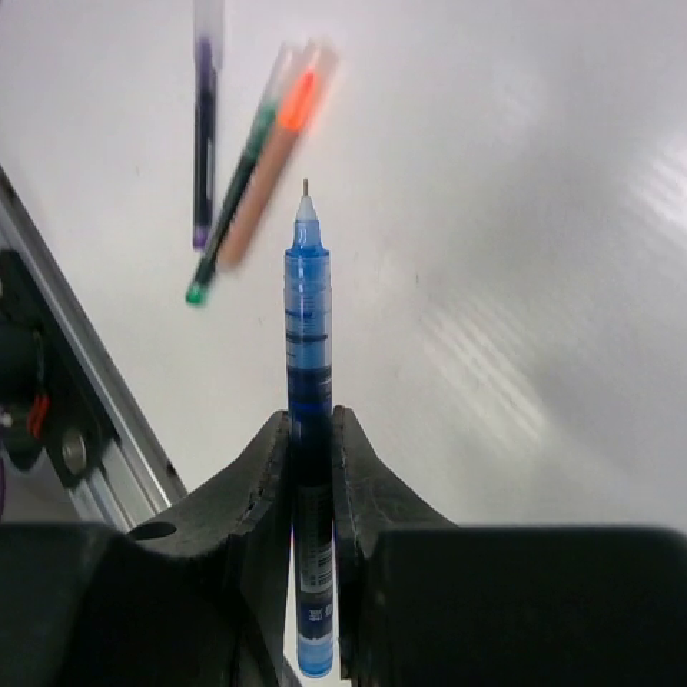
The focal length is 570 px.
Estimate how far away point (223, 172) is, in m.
0.299
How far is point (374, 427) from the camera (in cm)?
24.6
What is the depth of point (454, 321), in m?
0.221
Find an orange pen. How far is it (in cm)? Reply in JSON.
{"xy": [321, 60], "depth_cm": 25.7}
